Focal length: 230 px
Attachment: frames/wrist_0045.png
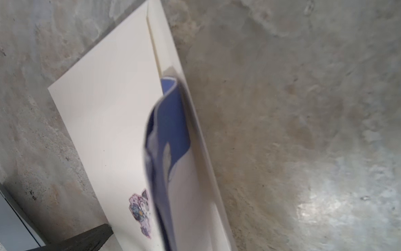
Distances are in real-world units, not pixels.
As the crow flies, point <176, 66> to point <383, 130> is 9.3 centimetres.
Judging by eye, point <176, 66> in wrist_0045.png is 12.2 centimetres from the camera.
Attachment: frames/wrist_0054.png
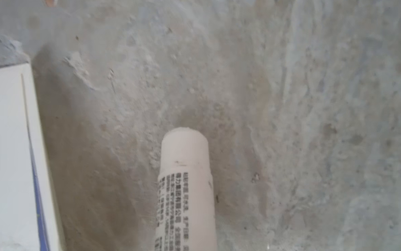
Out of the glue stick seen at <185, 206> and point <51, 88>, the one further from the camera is point <51, 88>.
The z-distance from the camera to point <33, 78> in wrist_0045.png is 16.9 centimetres.
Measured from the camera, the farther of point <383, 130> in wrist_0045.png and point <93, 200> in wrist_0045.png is point <93, 200> in wrist_0045.png.
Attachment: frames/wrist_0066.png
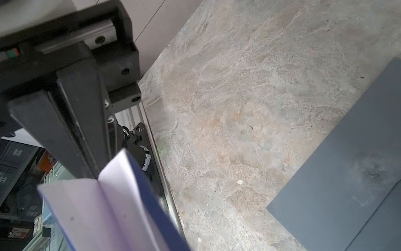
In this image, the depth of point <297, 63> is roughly 37.2 centimetres.
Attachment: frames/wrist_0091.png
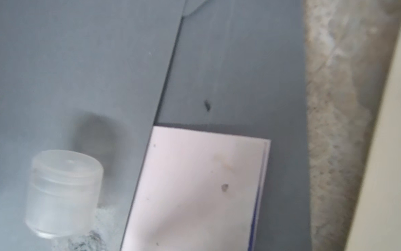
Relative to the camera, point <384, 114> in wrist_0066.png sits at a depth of 27.9 centimetres.
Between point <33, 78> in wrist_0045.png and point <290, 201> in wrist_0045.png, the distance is 19.4 centimetres.
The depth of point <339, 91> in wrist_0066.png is 31.9 centimetres.
